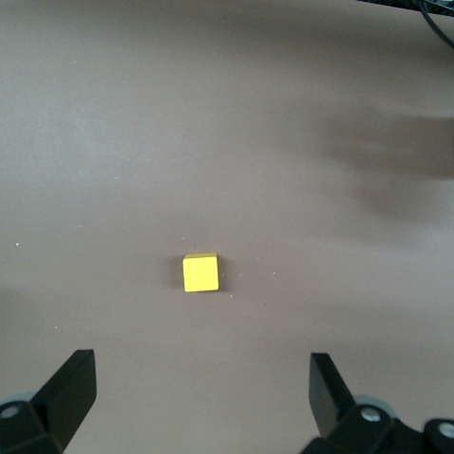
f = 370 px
- In this image, is the block at column 200, row 273 less than 60 cm from the tips of the fingers? Write 1 for yes and 0 for no.
= 1
